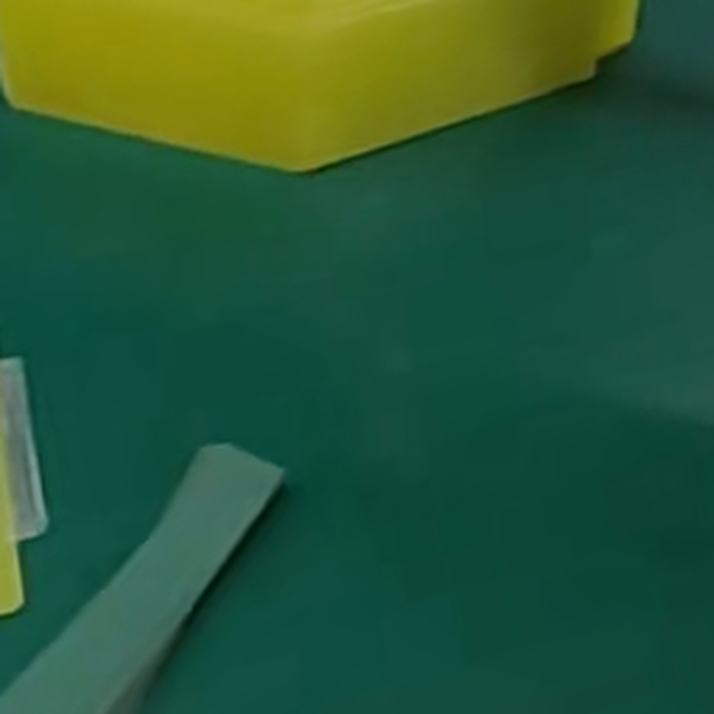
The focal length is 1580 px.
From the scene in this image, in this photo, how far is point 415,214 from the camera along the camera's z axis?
653 millimetres

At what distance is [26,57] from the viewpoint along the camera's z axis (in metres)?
0.678

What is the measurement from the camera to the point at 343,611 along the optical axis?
0.519 metres

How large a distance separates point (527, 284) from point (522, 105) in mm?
112

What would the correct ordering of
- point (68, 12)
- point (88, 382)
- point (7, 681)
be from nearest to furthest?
point (7, 681), point (88, 382), point (68, 12)

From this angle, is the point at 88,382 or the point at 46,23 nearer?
the point at 88,382

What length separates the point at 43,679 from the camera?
0.500 metres

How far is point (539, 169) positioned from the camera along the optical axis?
2.219ft

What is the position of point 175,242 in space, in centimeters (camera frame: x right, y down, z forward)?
(-7.2, -4.6, 63.9)

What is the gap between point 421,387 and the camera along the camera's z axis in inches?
23.19

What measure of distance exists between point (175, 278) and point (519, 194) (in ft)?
0.487

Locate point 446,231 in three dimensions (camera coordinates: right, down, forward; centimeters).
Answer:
(3.7, -5.1, 64.5)

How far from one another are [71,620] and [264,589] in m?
0.062

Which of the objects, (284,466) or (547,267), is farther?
(547,267)

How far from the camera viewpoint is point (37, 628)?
1.692 ft

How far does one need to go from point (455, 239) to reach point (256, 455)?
14.6cm

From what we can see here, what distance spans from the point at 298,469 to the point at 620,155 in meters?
0.240

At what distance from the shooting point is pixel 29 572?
53.4 cm

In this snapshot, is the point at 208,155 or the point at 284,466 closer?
the point at 284,466

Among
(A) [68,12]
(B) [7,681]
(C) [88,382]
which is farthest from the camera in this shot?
(A) [68,12]

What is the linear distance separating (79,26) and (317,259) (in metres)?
0.143

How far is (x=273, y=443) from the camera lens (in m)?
0.562

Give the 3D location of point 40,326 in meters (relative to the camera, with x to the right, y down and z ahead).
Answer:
(-0.121, -0.012, 0.617)
